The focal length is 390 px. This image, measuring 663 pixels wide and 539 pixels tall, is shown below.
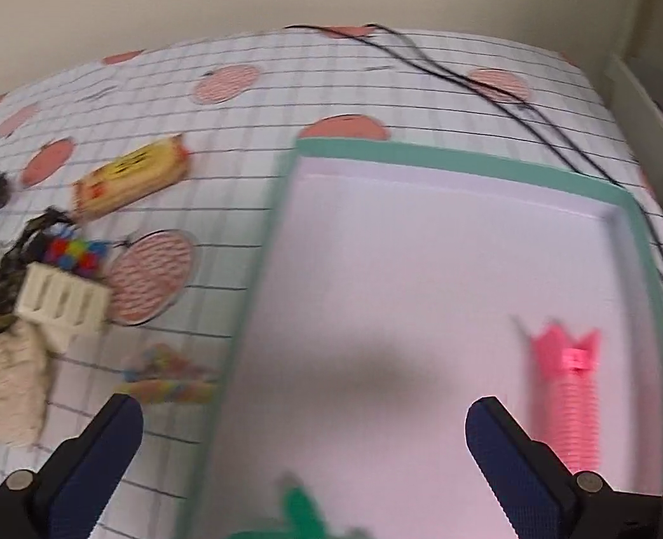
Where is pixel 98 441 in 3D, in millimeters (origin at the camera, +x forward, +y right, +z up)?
(71, -52, -39)

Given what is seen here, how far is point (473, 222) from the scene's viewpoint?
23.3cm

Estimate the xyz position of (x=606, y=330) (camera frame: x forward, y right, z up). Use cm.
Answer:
(19.0, 16.6, -3.5)

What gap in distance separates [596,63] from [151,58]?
1.953ft

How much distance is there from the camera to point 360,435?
173mm

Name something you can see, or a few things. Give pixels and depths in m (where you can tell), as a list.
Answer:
- pastel twisted scrunchie (167, 381): 0.192 m
- teal-rimmed tray (253, 306): 0.210 m
- pink hair roller clip (571, 394): 0.152 m
- black cable (534, 110)
- cream comb-like clip (61, 300): 0.174 m

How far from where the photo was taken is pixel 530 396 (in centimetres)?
17.6

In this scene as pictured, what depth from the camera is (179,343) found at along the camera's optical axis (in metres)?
0.204

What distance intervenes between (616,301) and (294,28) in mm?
426

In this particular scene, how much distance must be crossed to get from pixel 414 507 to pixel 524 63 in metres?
0.424

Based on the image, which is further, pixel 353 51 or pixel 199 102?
pixel 353 51

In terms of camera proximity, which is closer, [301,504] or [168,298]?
[301,504]

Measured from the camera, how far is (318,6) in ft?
1.320

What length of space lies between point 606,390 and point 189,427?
228mm

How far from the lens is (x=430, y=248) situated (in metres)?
0.225

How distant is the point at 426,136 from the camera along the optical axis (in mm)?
283

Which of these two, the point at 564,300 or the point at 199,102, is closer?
the point at 564,300

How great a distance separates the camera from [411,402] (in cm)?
18.0
